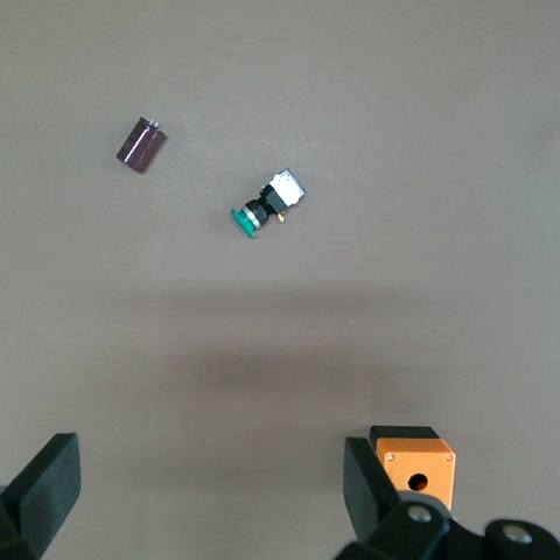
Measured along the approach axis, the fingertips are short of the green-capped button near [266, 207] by 340 mm.
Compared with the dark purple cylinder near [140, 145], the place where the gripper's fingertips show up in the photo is lower.
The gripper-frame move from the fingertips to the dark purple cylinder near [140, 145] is 98 mm to the left, 167 mm up and 337 mm forward.
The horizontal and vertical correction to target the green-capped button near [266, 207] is 37 mm to the right and 102 mm up.
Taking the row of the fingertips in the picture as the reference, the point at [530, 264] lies above it.
